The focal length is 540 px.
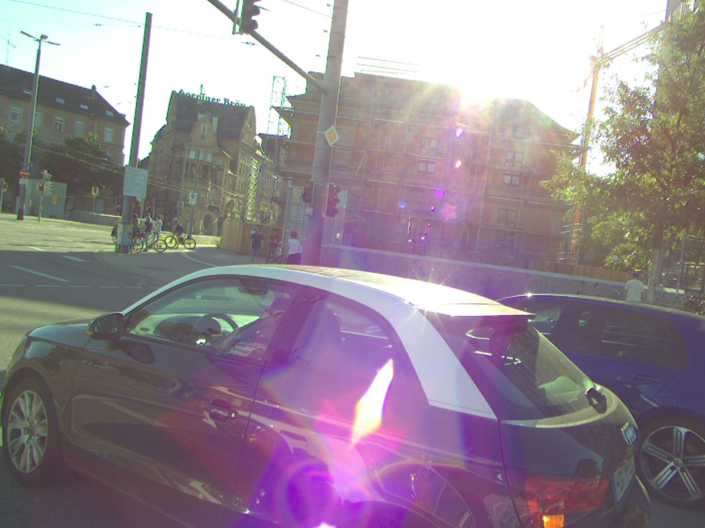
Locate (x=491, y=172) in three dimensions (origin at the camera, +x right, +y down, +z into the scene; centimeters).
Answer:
(1000, -631, 3719)

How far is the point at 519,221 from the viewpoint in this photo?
121 feet

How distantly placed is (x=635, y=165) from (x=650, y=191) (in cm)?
57

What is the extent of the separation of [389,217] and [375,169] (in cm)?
332

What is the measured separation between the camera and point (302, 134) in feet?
127

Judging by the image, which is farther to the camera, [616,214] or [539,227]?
[539,227]

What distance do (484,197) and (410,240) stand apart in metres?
5.98

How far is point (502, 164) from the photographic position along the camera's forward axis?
37.0m

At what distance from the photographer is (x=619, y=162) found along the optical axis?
893 centimetres

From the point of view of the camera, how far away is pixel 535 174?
36096 mm

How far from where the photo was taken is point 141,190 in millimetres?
25541

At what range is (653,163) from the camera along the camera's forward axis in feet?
27.6

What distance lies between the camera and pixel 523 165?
36848 millimetres

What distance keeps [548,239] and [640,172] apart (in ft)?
97.7

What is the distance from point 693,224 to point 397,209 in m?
28.9

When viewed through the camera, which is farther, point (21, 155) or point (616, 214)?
point (21, 155)

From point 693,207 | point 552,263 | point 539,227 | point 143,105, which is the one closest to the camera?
point 693,207

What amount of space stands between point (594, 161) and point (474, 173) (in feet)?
94.0

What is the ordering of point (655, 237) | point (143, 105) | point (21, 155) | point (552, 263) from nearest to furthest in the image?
point (655, 237) < point (143, 105) < point (552, 263) < point (21, 155)

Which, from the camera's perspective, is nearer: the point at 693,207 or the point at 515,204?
the point at 693,207

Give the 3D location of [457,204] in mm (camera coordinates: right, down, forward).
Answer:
(7438, -4034, 36751)

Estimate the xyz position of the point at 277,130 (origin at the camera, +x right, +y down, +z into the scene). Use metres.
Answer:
(-4.94, -8.70, 37.27)

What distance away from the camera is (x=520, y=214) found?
1455 inches
